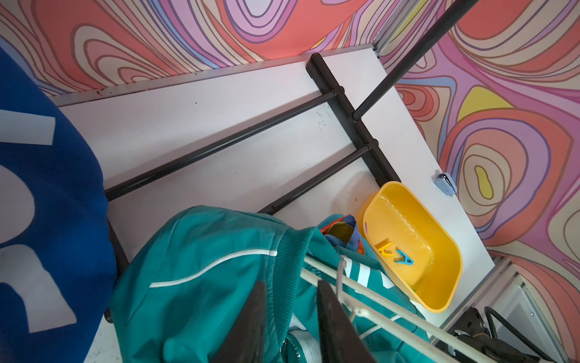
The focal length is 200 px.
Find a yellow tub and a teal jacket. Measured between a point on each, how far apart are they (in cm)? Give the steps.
Yellow tub: pixel (399, 226), depth ≈ 49.9 cm
Teal jacket: pixel (184, 286), depth ≈ 18.9 cm
Difference across the image ≈ 36.7 cm
Depth difference = 49.9 - 18.9 = 31.0 cm
Distance = √(difference across the image² + depth difference²) = √(36.7² + 31.0²) = 48.0 cm
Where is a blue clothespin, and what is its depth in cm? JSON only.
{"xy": [407, 261], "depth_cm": 47.8}
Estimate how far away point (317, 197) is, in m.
0.46
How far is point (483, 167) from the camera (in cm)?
56.2
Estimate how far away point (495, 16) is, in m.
0.46
